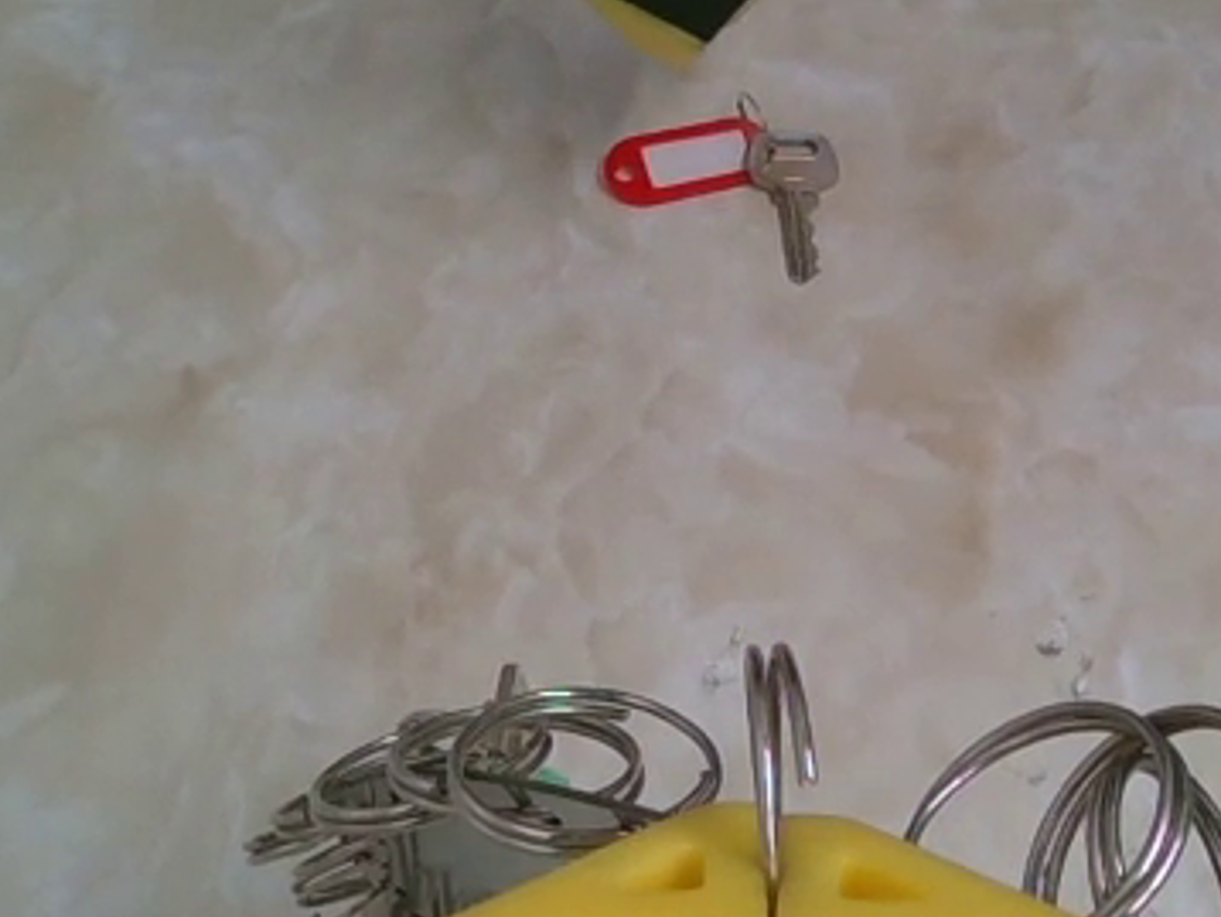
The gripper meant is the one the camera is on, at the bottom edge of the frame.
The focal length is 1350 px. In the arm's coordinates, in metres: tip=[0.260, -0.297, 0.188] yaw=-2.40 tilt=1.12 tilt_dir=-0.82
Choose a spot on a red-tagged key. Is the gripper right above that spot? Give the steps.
Red-tagged key: at (656, 168)
Where the gripper would land: below the image
Gap right in the image ~ -0.034 m
Gap up in the image ~ 0.250 m
Image right, in the arm's axes = (cos(yaw), sin(yaw)) = (cos(-2.40), sin(-2.40)) = (-0.737, -0.675)
Image up, in the arm's axes = (-sin(yaw), cos(yaw)) = (0.675, -0.737)
Move = gap right * image right + gap up * image up = -0.034 * (-0.737, -0.675) + 0.250 * (0.675, -0.737) = (0.194, -0.161) m
Target = tip + move = (0.260, -0.297) + (0.194, -0.161) = (0.454, -0.458) m
Distance to move = sqrt(0.194**2 + (-0.161)**2) = 0.252 m
Lined up (within 0.02 m)? 0.252 >= 0.02, so no
